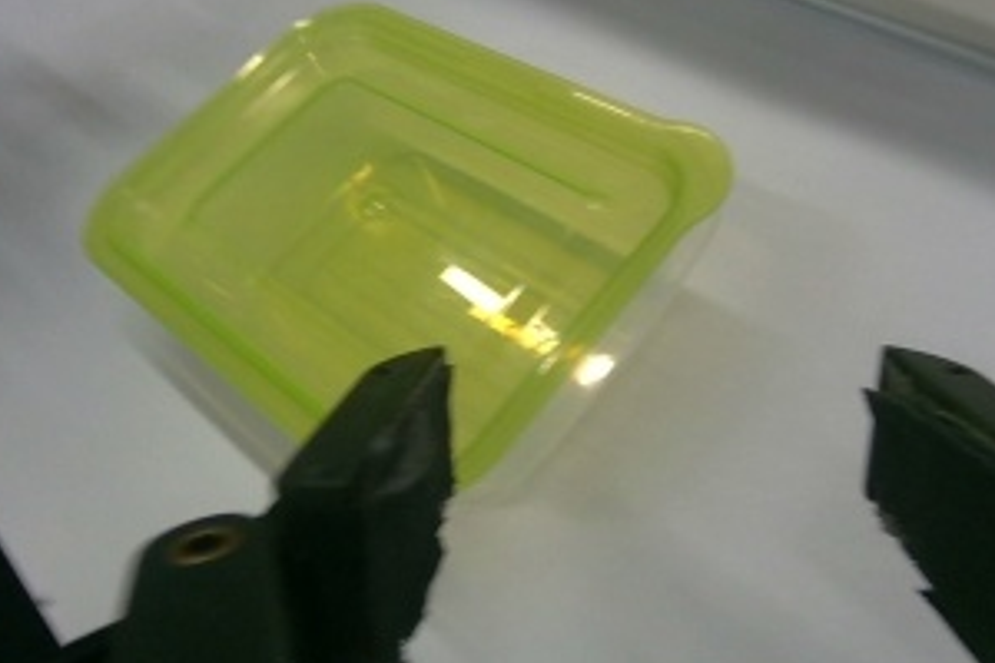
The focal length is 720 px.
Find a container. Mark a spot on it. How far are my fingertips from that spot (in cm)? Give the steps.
Where the fingertips would meet: pixel (655, 413), depth ~ 11.2 cm
Container: pixel (406, 200), depth ~ 23.1 cm
Forward = object depth - fingertip depth = 23.1 - 11.2 = 11.9 cm
Right of the fingertips ~ -7.0 cm
Down from the fingertips ~ -6.0 cm
Total distance = sqrt(forward**2 + right**2 + down**2) = sqrt(11.9**2 + (-7.0)**2 + (-6.0)**2) = 15.1 cm
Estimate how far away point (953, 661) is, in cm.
15.2
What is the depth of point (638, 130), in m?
0.173
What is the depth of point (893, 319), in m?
0.192
